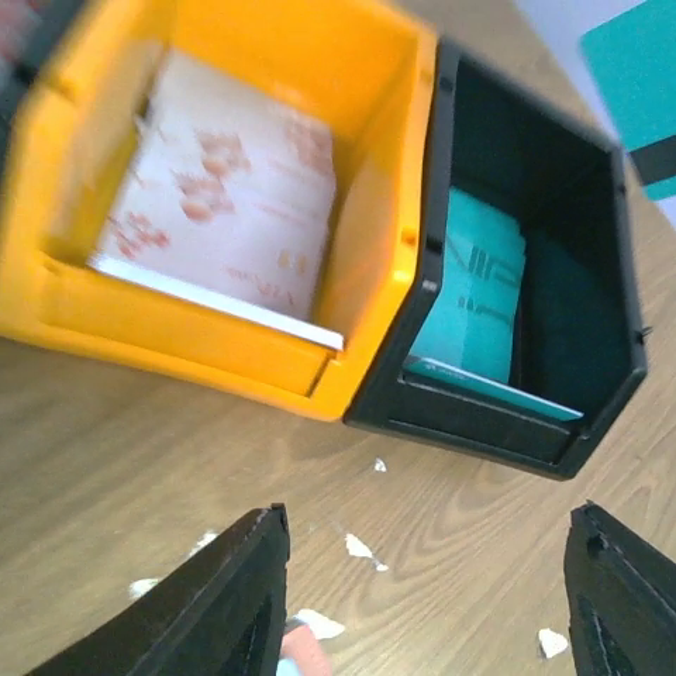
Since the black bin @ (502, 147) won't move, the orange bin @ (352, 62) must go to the right in the image to meet it.
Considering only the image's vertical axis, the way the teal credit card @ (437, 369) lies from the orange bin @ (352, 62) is down.
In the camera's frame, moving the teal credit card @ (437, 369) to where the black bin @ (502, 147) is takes 4 cm right, 12 cm up and 9 cm forward.
